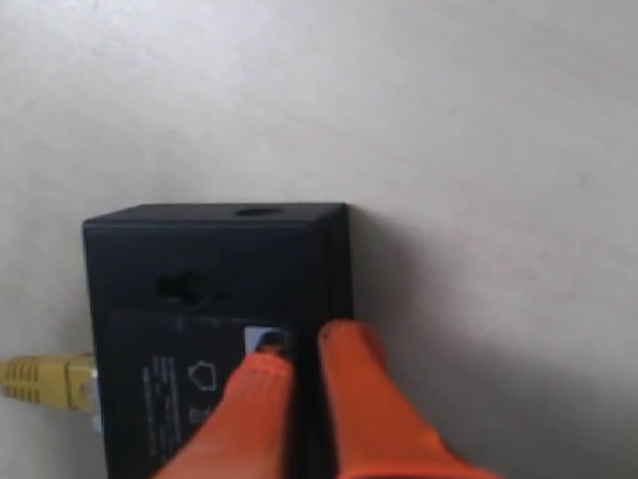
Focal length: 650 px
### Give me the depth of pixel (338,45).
approximately 13.0 cm

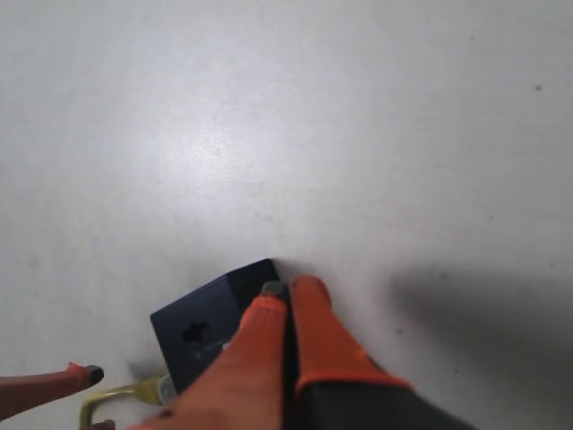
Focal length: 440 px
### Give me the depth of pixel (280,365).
approximately 7.8 cm

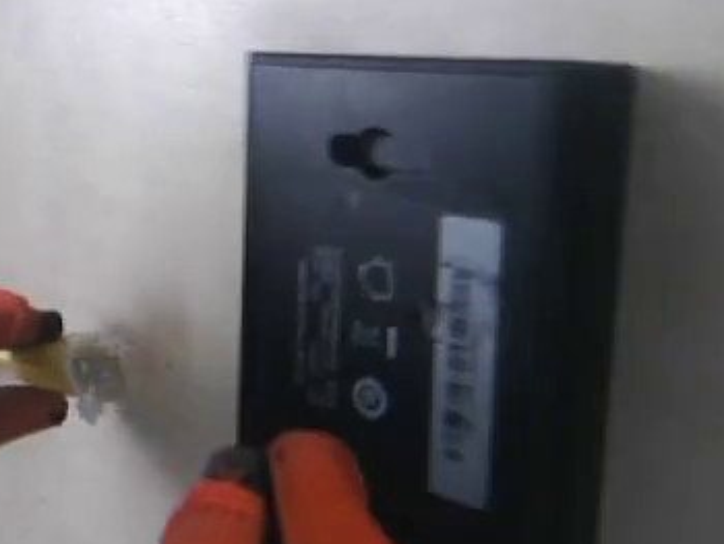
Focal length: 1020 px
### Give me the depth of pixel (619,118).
approximately 13.2 cm

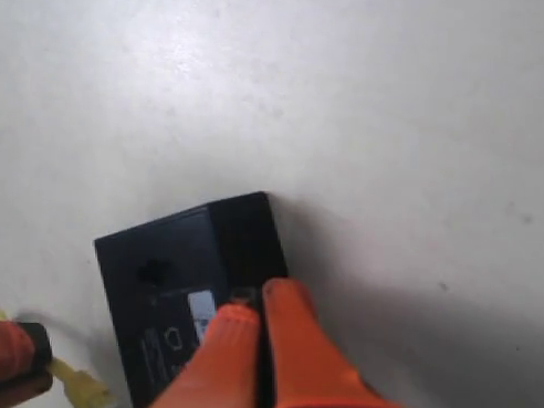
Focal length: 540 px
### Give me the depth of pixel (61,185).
approximately 20.7 cm

